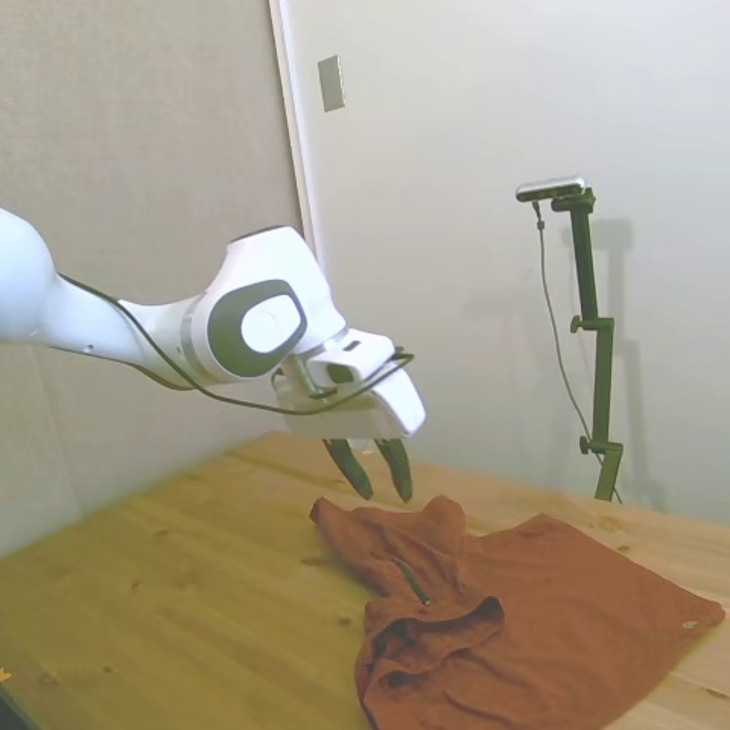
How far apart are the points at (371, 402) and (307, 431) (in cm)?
13.5
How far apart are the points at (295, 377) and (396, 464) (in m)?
0.157
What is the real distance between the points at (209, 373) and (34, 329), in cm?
17.2
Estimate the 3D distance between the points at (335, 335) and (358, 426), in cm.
11.2
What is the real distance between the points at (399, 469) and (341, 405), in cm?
10.4
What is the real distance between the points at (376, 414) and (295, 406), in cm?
13.3
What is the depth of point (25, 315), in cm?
45.1
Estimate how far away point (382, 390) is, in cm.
63.2
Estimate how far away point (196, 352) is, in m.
0.589
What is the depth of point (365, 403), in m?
0.669
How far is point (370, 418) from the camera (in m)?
0.677
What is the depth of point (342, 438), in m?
0.745
